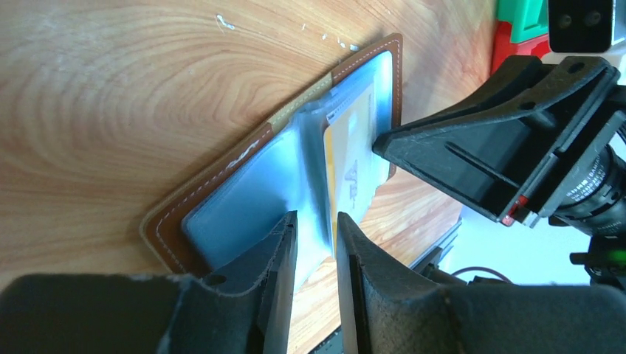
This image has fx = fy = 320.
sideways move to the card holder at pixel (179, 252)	Left: 0.046 meters
